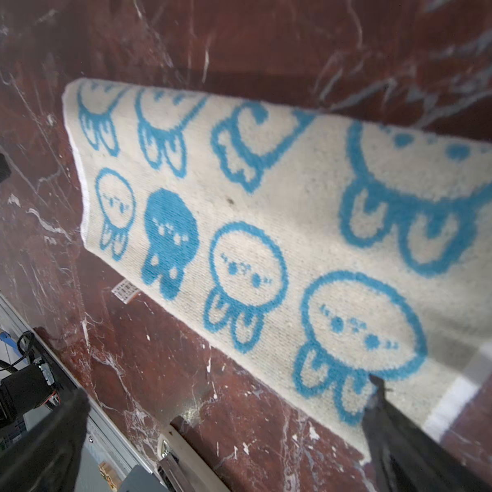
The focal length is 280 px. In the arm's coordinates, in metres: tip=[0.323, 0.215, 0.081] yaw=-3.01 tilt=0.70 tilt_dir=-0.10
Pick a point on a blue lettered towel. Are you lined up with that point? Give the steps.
Blue lettered towel: pixel (350, 248)
Spot straight below the gripper: (293, 325)
Gap right in the picture ≈ 0.022 m
Gap up in the picture ≈ 0.044 m
Picture right, in the arm's axes = (cos(yaw), sin(yaw)) = (cos(-3.01), sin(-3.01)) = (-0.991, -0.131)
Picture up, in the arm's axes = (-sin(yaw), cos(yaw)) = (0.131, -0.991)
Move = gap right × picture right + gap up × picture up = 0.022 × (-0.991, -0.131) + 0.044 × (0.131, -0.991) = (-0.016, -0.046) m
Goal = tip + move = (0.323, 0.215) + (-0.016, -0.046) = (0.307, 0.169) m
Distance to move = √((-0.016)² + (-0.046)²) = 0.049 m
Lined up (within 0.02 m)? 0.049 ≥ 0.02, so no
